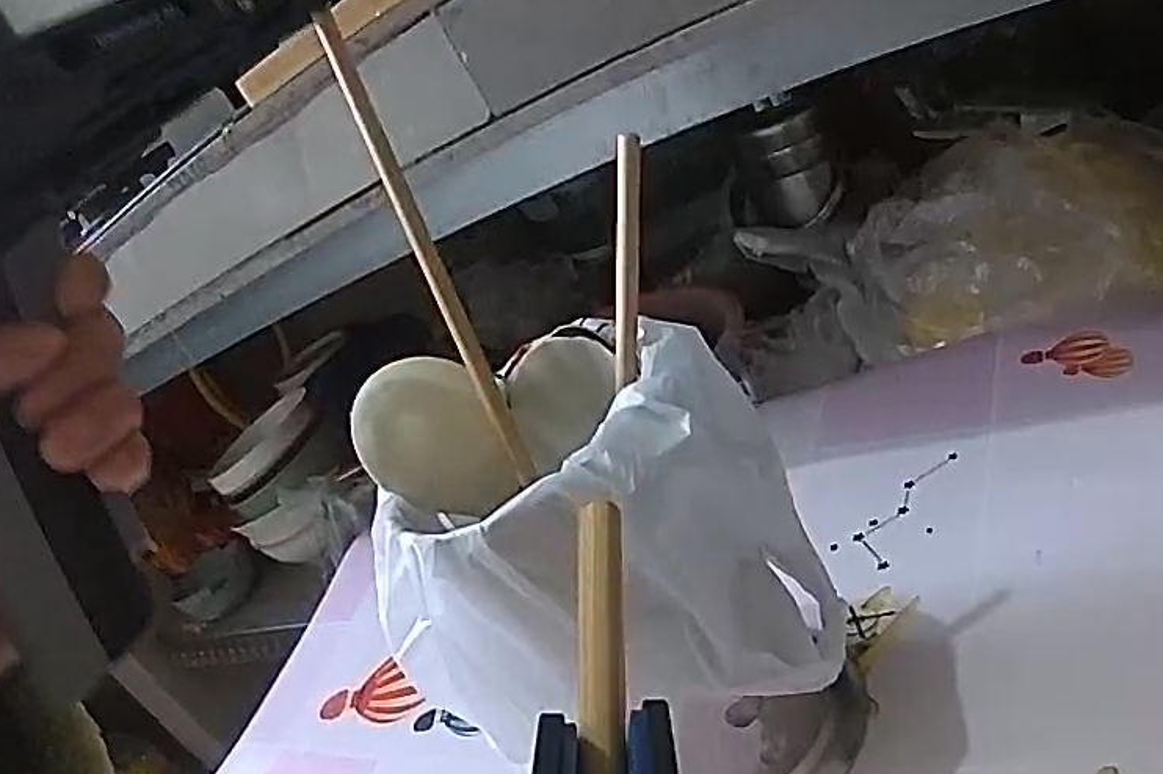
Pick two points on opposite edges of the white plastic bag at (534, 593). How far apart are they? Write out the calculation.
Physical span ≈ 13.7 cm
Opposite edges: (395, 655), (786, 482)
Apparent span = sqrt((786 - 395)^2 + (655 - 482)^2) = 428 px
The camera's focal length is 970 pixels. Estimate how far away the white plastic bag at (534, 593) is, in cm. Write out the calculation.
Depth = focal length * physical span / apparent span = 970 * 13.7 / 428 = 31.0 cm
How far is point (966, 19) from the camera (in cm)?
33.8
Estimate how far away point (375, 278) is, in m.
1.28
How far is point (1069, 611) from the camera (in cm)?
33.7
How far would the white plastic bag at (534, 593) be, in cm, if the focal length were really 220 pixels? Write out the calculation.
Depth = focal length * physical span / apparent span = 220 * 13.7 / 428 = 7.0 cm
